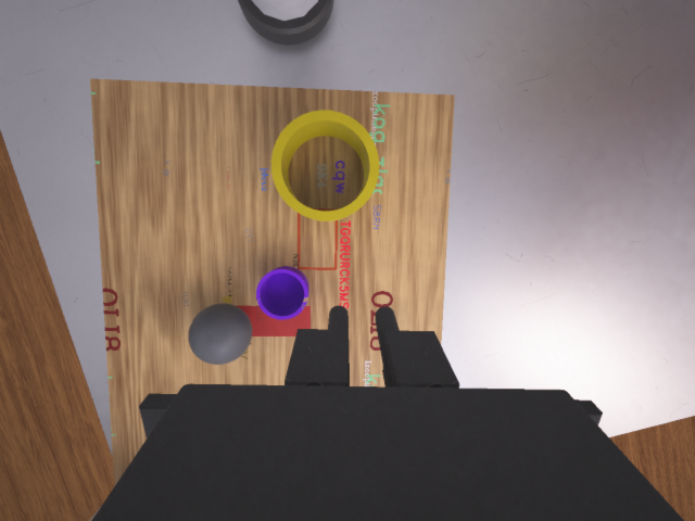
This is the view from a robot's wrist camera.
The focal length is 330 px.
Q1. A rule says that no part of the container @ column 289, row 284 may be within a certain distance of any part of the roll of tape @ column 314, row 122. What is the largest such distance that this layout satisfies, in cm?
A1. 5.2

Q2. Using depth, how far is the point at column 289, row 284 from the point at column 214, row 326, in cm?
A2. 8.2

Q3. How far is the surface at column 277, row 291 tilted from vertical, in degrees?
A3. 90

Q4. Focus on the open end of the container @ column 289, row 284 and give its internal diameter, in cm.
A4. 4.2

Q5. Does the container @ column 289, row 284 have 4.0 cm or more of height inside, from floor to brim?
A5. No

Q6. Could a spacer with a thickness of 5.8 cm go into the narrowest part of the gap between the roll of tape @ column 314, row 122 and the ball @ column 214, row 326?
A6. Yes

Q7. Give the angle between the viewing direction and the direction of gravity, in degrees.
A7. 7

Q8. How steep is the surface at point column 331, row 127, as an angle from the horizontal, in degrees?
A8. 90

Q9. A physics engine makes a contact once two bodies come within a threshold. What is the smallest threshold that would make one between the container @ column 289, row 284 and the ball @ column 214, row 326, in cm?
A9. 1.7

